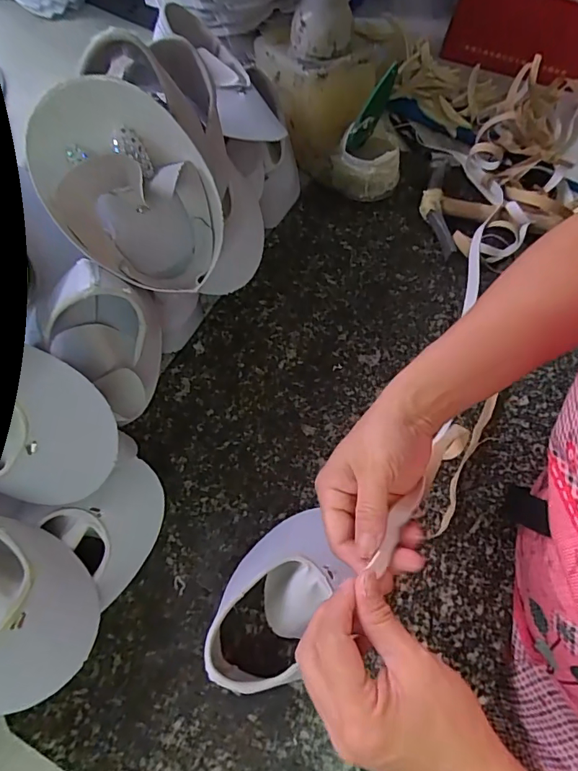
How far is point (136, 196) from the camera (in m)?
0.318
